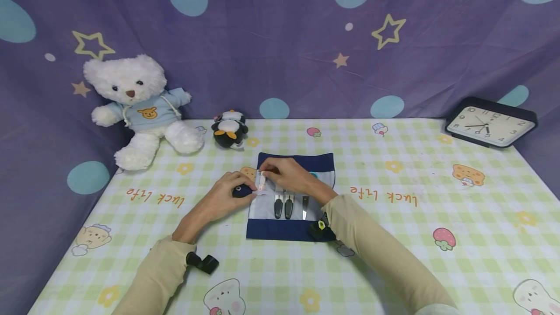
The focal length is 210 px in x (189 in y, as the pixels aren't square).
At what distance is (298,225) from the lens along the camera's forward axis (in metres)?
0.406

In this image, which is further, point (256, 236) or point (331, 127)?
point (331, 127)

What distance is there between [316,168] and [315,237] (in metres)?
0.176

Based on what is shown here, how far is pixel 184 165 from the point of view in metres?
0.518

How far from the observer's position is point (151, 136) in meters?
0.536

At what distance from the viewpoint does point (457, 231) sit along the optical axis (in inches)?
16.05

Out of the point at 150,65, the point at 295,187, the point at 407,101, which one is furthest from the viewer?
the point at 407,101

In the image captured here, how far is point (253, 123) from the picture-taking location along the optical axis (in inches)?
23.32

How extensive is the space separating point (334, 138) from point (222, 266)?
1.351 feet

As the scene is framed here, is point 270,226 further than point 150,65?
No

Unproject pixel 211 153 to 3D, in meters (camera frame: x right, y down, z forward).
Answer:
(-0.192, -0.012, 0.541)

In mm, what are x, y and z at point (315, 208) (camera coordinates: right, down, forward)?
(62, 119, 439)

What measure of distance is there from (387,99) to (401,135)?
0.115 m

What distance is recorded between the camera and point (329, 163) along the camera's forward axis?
0.496 m

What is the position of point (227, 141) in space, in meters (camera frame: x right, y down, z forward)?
(-0.147, -0.046, 0.527)

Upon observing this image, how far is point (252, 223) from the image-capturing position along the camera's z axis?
412mm

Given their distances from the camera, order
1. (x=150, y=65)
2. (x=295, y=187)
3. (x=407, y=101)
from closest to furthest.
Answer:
1. (x=295, y=187)
2. (x=150, y=65)
3. (x=407, y=101)

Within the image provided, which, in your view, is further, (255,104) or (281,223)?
(255,104)

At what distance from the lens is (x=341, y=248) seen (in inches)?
15.56

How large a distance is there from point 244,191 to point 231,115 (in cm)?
22.6

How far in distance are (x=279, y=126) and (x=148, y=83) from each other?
32.9 cm

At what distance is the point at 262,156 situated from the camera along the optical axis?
0.510 m

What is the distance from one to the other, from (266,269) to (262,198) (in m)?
0.149
